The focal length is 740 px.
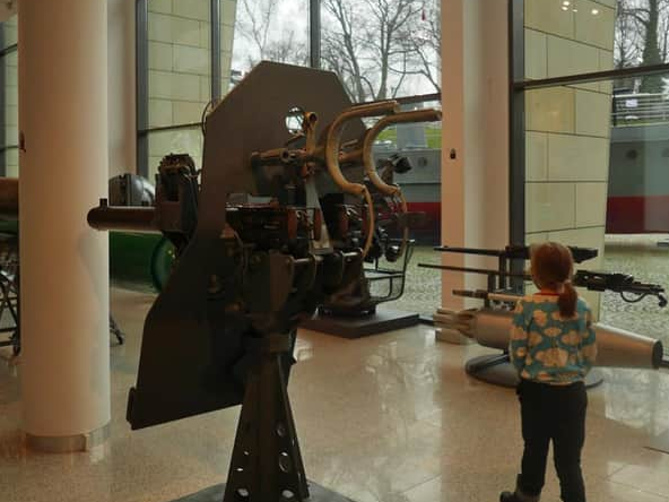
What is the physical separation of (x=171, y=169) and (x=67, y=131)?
126 centimetres

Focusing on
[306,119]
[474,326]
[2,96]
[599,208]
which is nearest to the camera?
[306,119]

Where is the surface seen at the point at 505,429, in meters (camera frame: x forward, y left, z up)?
(3.74, -0.84, -0.88)

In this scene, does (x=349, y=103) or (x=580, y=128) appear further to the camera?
(x=580, y=128)

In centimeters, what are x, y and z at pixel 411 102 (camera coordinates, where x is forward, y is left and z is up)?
(662, -69, 133)

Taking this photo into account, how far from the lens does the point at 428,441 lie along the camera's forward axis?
11.7 ft

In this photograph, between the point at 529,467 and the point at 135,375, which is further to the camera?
the point at 135,375

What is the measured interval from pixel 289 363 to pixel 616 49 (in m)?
4.19

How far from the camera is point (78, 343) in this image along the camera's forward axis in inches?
129

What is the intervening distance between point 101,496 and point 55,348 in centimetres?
74

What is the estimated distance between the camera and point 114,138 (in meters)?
9.80

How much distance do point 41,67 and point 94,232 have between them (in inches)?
30.1

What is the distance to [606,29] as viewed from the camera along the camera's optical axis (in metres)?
5.59

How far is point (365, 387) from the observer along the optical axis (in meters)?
4.51

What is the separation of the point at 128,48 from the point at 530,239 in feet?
20.7

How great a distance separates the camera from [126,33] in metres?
9.77

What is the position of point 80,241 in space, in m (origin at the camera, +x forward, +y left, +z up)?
(3.24, 1.14, 0.04)

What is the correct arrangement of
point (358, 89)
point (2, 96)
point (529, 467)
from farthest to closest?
point (2, 96) > point (358, 89) > point (529, 467)

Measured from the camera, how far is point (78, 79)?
3190 millimetres

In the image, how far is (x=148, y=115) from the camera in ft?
32.2

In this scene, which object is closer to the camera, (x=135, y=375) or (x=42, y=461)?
(x=42, y=461)

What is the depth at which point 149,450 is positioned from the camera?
3.35 metres

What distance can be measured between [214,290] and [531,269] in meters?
1.11
